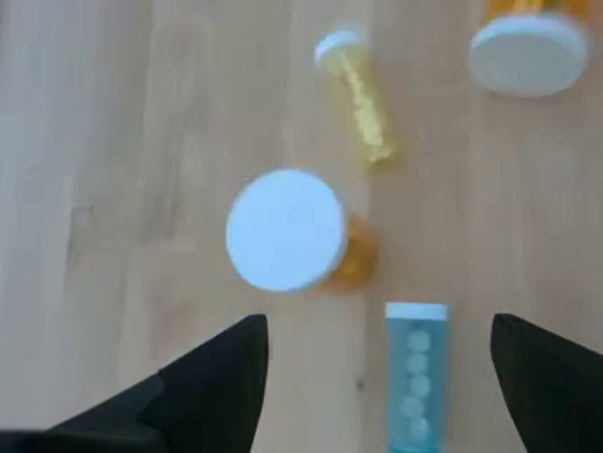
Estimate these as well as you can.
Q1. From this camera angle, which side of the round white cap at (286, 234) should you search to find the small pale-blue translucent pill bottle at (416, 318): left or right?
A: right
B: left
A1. A

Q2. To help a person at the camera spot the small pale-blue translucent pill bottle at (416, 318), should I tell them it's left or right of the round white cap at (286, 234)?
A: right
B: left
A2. A

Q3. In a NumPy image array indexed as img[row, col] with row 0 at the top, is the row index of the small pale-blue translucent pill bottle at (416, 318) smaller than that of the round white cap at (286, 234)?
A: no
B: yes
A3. A

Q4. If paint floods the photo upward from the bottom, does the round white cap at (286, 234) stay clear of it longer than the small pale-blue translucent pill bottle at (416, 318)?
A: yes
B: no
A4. A

